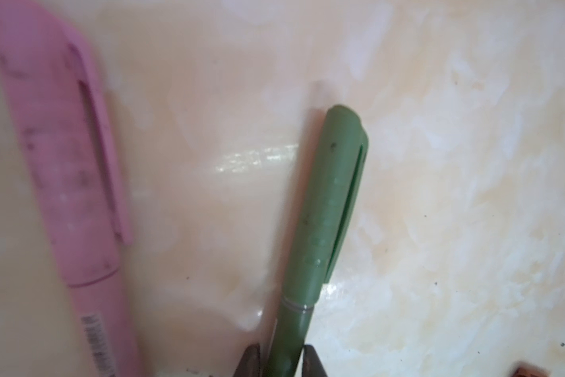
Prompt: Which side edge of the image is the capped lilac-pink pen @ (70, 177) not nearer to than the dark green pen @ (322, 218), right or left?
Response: right

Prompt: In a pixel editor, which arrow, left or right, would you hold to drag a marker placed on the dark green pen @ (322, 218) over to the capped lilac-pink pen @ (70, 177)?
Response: left

